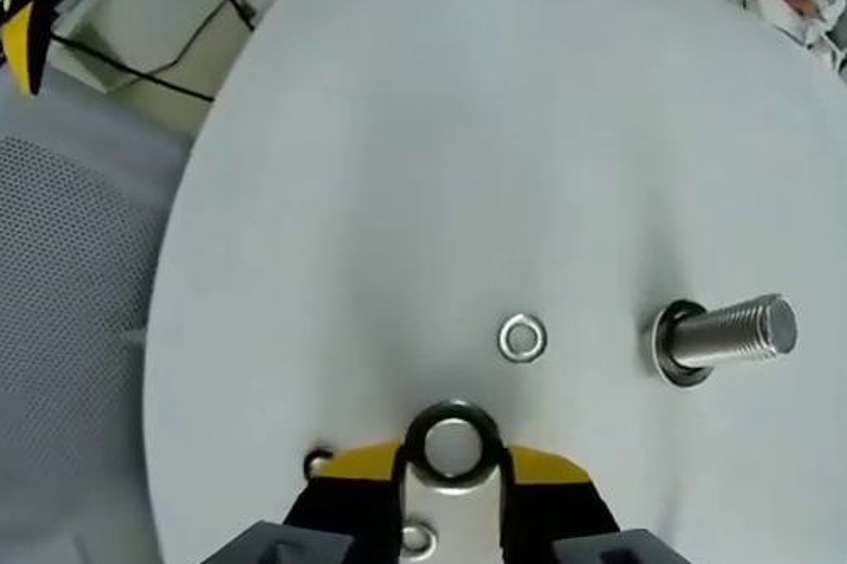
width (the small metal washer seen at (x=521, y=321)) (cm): 1.8
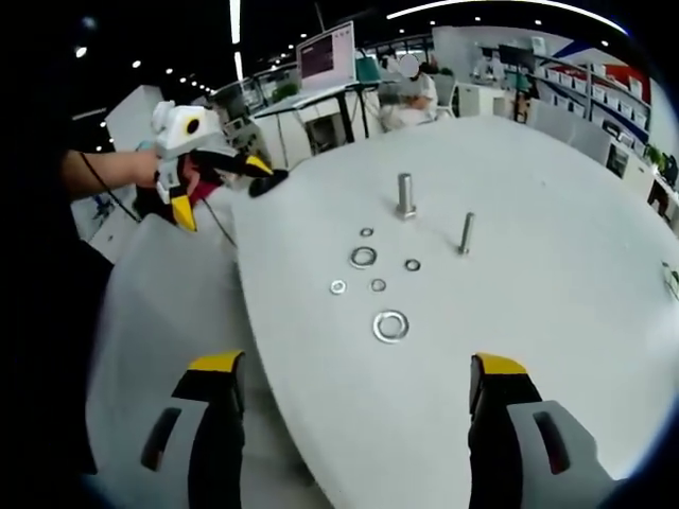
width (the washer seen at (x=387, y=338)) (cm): 3.5
